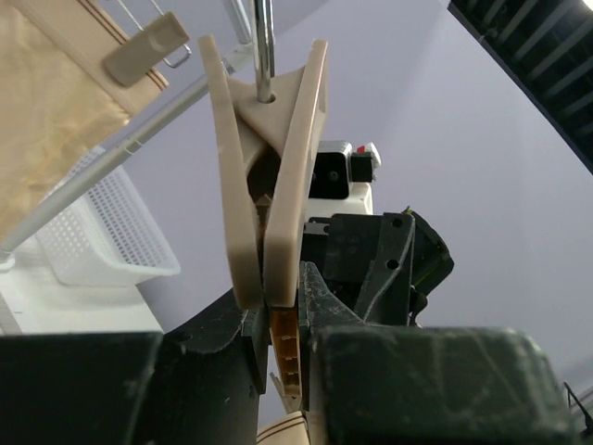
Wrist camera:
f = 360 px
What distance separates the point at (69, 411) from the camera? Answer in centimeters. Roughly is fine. Around 3 cm.
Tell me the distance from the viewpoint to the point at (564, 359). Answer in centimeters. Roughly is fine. Estimated at 73 cm.
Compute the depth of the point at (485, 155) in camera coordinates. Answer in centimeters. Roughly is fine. It's roughly 79 cm from the lens.
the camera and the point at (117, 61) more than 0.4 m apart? No.
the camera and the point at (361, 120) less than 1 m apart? Yes.
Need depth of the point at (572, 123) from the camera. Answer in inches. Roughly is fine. Roughly 103 in.
